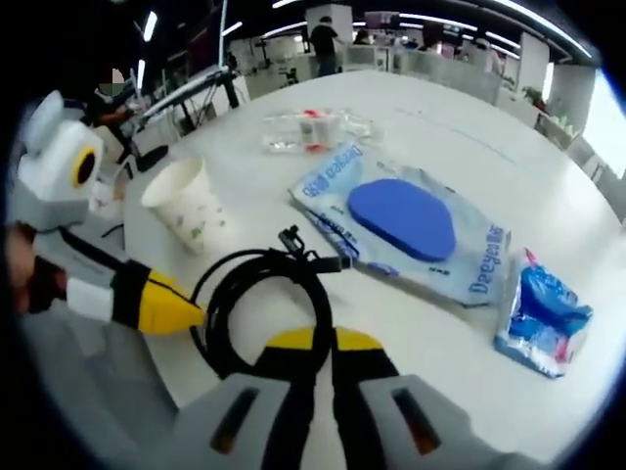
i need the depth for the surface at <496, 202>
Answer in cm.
18.9
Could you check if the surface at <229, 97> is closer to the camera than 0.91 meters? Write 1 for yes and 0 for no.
1
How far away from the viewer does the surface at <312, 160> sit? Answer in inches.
10.3
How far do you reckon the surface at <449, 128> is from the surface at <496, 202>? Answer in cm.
21.4
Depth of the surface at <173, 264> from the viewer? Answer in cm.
18.3
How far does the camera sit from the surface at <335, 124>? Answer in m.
0.234
